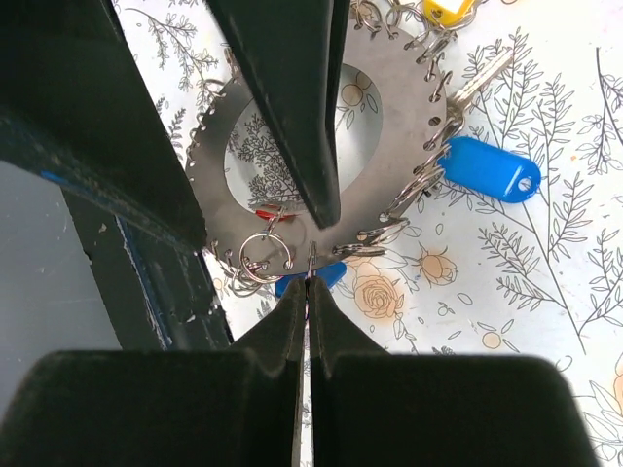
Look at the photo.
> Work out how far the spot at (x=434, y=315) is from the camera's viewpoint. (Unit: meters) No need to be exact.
About 0.21 meters.
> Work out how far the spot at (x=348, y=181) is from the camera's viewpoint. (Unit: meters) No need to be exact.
About 0.22 meters.
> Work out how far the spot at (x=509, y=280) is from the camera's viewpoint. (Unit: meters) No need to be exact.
About 0.19 meters.
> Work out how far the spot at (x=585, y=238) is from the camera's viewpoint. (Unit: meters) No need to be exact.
About 0.17 meters.
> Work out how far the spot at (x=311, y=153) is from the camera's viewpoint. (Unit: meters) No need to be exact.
About 0.08 meters.
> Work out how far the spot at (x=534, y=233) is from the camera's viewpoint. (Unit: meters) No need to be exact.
About 0.18 meters.
